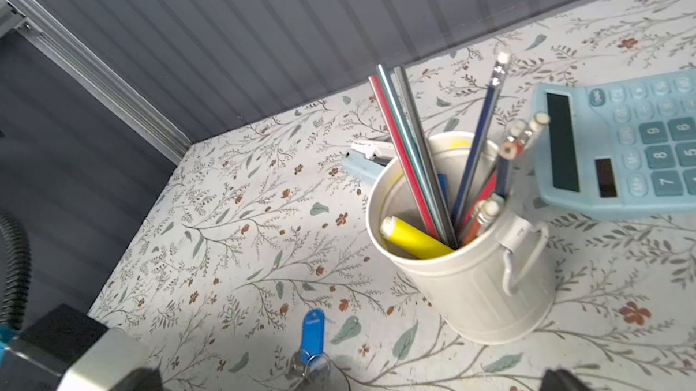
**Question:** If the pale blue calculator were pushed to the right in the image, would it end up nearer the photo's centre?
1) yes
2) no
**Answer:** 2

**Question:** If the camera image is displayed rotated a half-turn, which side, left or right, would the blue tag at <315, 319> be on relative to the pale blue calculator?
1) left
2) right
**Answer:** 2

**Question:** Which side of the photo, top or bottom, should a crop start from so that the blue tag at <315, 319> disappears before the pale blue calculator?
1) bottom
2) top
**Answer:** 1

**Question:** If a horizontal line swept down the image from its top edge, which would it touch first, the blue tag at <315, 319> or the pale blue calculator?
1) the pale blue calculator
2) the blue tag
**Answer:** 1

